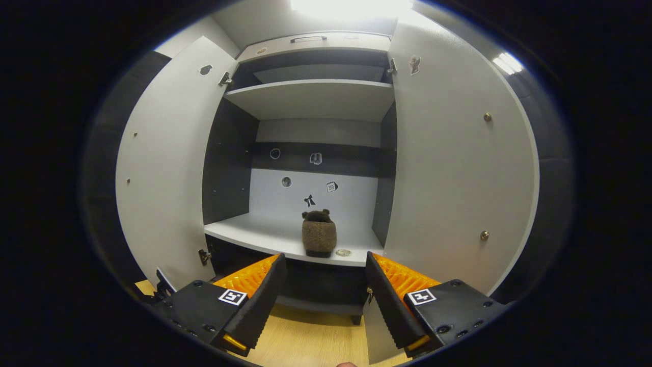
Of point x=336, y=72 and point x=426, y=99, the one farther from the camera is point x=336, y=72.
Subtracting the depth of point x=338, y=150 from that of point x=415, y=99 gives -36.2 cm.
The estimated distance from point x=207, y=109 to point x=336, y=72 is 43.0 cm.
